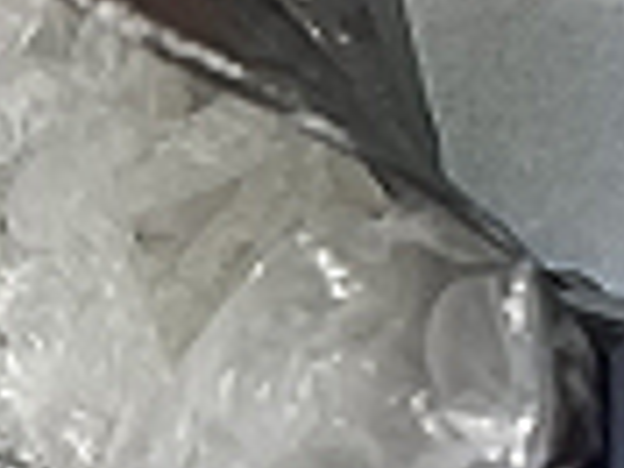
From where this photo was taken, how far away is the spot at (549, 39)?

911 mm

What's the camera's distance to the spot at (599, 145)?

986 mm

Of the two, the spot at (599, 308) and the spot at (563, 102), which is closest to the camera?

the spot at (599, 308)

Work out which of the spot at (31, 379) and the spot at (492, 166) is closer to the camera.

the spot at (31, 379)

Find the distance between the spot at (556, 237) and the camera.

957 mm

